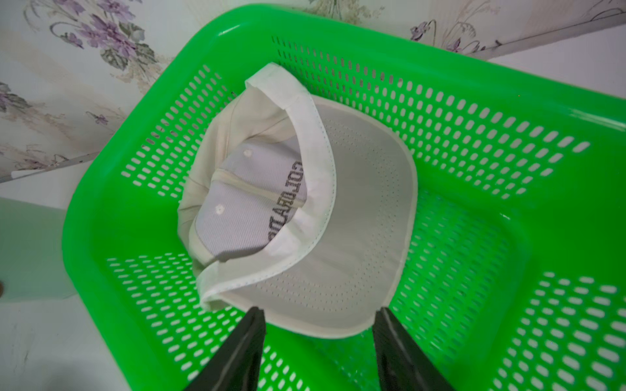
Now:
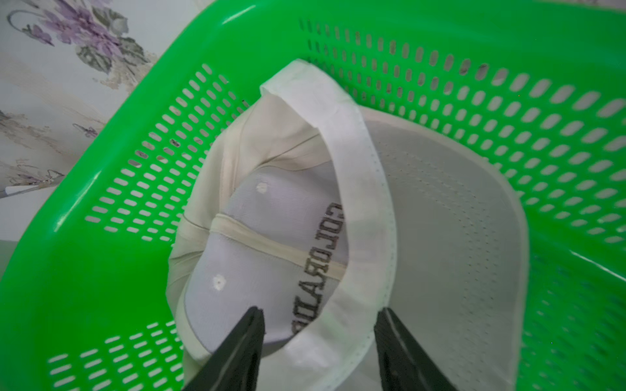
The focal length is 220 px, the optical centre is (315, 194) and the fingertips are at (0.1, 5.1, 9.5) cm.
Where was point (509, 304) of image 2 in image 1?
[405, 218]
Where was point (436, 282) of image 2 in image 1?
[360, 206]
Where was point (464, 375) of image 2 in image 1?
[374, 259]
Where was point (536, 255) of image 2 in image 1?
[426, 190]
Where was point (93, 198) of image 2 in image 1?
[126, 158]
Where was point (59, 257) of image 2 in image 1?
[105, 198]
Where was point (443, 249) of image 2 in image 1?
[366, 186]
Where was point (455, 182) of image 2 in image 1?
[373, 144]
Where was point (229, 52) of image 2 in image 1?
[222, 56]
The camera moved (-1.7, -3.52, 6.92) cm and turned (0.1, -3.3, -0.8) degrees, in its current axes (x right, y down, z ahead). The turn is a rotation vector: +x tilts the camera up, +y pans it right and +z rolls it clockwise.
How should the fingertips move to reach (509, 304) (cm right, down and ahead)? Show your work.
Same point in image 1: (405, 218)
Lens distortion: small
With the camera's turn undone = (405, 218) rotated by (-0.1, 3.3, 0.8) degrees = (420, 220)
Disparity in x = 420 − 509 = -89 px
Pixels from centre = 420 − 315 = 105 px
Depth = (focal length × move right − pixels from centre × move ahead) / disparity = (220 × (-1.7) − 105 × 6.92) / (-89) = (-374 − 726.6) / (-89) = -1100.6 / (-89) = 12.4 cm
Right of the camera ≈ 11.0 cm
Down from the camera ≈ 5.8 cm
Offset = (right, down, depth) − fingertips = (11.0, 5.8, 12.4) − (0.1, 5.1, 9.5) = (10.9, 0.7, 2.9) cm
Between the fingers? no
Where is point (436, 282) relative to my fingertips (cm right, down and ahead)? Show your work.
Same point in image 1: (360, 206)
Lens distortion: small
With the camera's turn undone = (360, 206) rotated by (-0.1, 3.3, 0.8) degrees = (373, 207)
Disparity in y = 207 − 282 = -75 px
Pixels from centre = 207 − 194 = 13 px
Depth = (focal length × move down − pixels from centre × move ahead) / disparity = (220 × (-3.52) − 13 × 6.92) / (-75) = (-774.4 − 89.96) / (-75) = -864.36 / (-75) = 11.5 cm
Right of the camera ≈ 6.3 cm
Down from the camera ≈ 4.3 cm
Offset = (right, down, depth) − fingertips = (6.3, 4.3, 11.5) − (0.1, 5.1, 9.5) = (6.2, -0.8, 2.0) cm
Between the fingers? no
